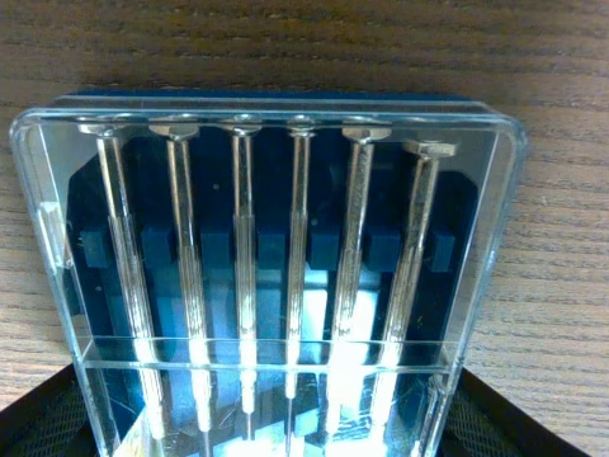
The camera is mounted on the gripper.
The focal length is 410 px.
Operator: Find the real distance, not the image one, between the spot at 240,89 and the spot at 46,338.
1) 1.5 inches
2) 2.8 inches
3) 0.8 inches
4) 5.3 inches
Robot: 2
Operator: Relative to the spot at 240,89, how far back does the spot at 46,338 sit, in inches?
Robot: 0.8 inches
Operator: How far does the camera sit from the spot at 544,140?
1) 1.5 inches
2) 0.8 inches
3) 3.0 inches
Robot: 3
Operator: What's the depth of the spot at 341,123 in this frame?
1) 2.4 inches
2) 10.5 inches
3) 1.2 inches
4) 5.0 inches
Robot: 1
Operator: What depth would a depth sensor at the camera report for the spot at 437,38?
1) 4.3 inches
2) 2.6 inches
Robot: 2
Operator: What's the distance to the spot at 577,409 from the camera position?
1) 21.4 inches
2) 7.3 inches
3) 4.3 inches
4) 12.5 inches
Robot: 3
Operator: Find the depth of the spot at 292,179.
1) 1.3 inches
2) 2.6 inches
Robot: 2
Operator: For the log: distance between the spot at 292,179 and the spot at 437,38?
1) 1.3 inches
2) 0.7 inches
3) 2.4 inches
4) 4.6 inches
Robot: 1
